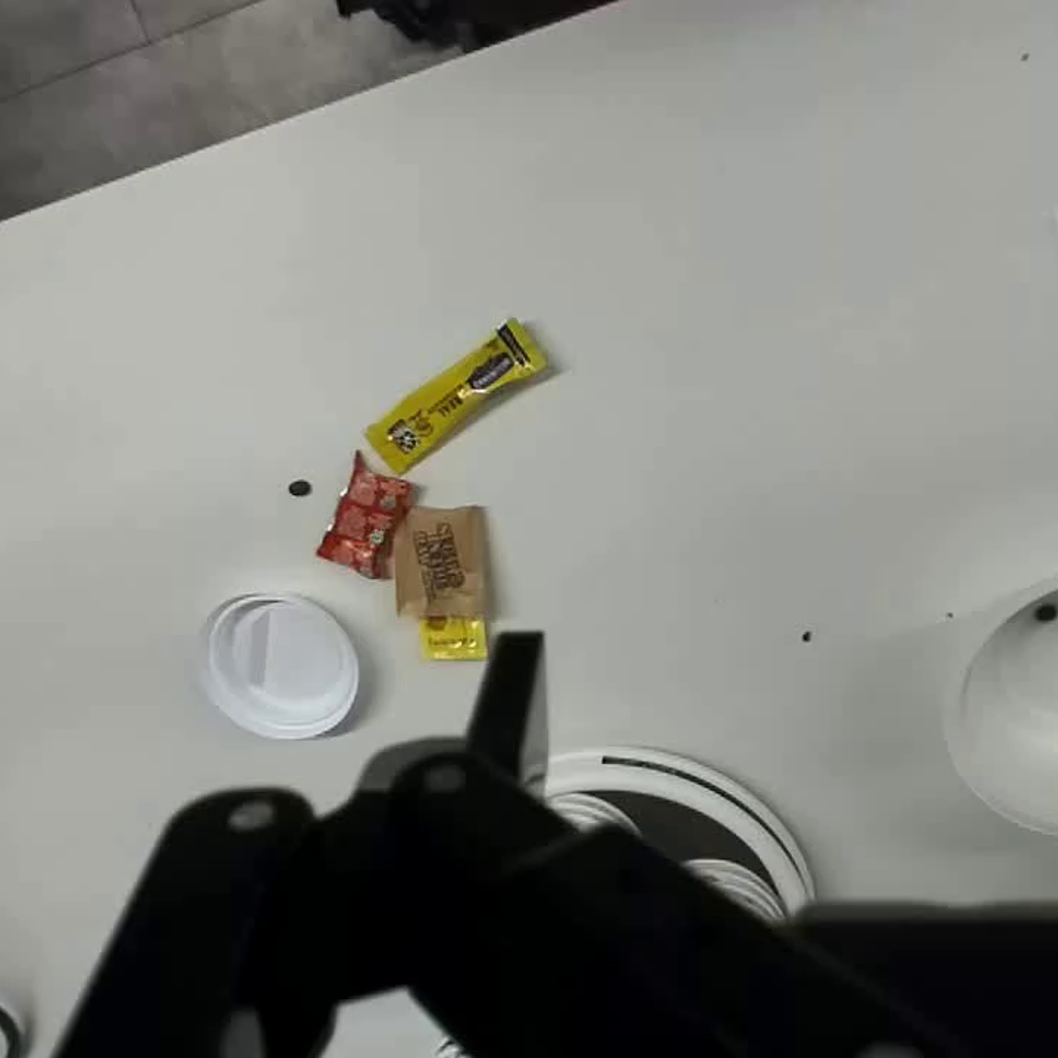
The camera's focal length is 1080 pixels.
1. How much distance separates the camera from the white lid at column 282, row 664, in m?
0.622 m
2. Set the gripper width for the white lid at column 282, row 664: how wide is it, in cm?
9.1 cm
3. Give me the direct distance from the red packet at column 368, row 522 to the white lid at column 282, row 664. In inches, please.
4.4 in
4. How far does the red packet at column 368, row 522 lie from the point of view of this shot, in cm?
57.7 cm
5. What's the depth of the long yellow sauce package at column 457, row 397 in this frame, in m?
0.545 m
